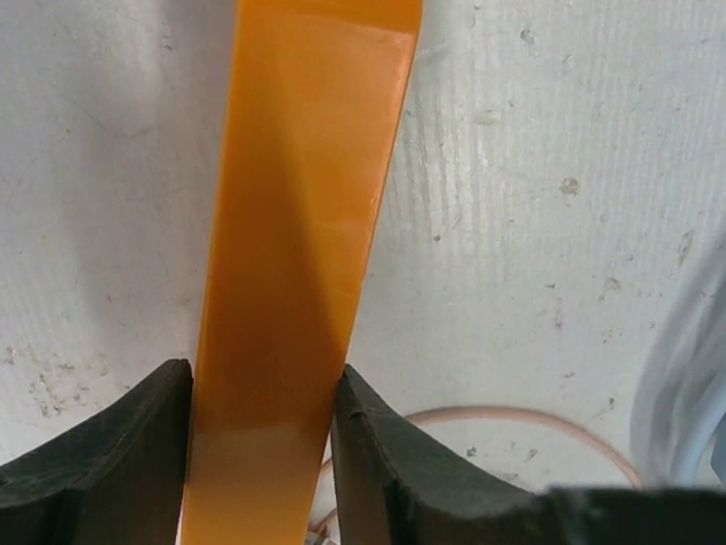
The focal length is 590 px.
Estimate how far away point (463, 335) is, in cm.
18.2
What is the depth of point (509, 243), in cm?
16.9
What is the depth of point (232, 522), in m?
0.148
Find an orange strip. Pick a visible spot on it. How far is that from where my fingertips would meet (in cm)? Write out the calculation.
Where the fingertips would meet: at (260, 373), depth ≈ 14.9 cm
Orange strip: at (325, 25), depth ≈ 10.0 cm
Forward = object depth - fingertip depth = 10.0 - 14.9 = -4.9 cm
Right of the fingertips ≈ 1.3 cm
Down from the fingertips ≈ -6.5 cm
Straight-line distance = √(forward² + right² + down²) = √((-4.9)² + 1.3² + (-6.5)²) = 8.2 cm
